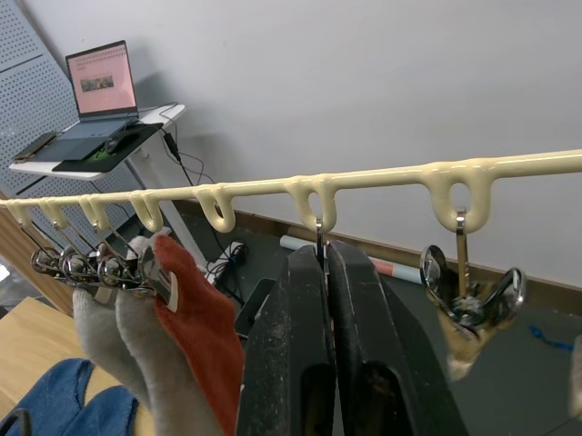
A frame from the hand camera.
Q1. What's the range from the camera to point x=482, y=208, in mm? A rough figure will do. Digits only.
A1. 103

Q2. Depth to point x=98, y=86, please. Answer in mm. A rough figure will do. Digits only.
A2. 1107

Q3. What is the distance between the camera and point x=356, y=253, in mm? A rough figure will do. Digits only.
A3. 86

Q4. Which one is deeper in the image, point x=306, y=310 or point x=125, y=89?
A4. point x=125, y=89

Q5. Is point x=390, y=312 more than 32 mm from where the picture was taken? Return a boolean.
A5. True

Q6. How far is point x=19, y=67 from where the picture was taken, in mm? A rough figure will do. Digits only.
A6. 1207

